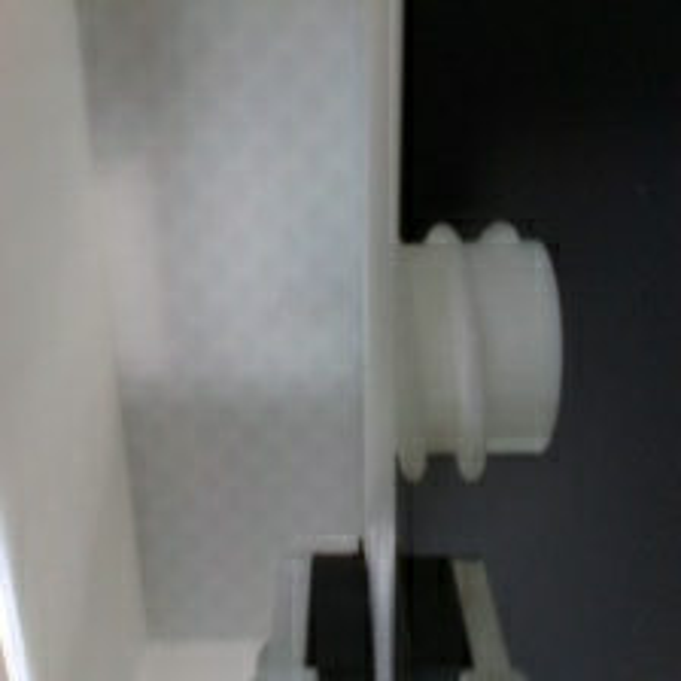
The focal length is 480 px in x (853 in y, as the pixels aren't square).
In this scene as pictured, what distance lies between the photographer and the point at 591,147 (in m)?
0.10

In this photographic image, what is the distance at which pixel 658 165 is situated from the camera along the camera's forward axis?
10.4cm

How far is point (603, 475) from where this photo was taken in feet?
0.39

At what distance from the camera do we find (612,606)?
0.13 meters

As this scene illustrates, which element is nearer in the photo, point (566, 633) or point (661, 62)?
point (661, 62)

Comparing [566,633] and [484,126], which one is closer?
[484,126]

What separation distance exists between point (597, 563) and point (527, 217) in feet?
0.19

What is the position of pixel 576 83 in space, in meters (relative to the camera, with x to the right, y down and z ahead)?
(0.049, -0.030, 0.102)

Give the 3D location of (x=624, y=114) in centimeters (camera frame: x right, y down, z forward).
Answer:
(5.9, -2.6, 10.2)

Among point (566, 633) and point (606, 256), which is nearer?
point (606, 256)

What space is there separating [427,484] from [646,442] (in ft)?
0.17

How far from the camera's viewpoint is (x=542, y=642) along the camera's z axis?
0.426ft

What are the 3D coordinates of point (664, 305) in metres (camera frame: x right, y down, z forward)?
(0.073, -0.004, 0.110)

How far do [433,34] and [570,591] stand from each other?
3.45 inches

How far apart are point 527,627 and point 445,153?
0.248 feet

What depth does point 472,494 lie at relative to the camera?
121mm

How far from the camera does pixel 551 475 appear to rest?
0.12 metres

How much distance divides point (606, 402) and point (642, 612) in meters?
0.04

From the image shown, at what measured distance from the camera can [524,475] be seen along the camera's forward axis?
0.395 feet

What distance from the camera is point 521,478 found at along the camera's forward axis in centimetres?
12.1
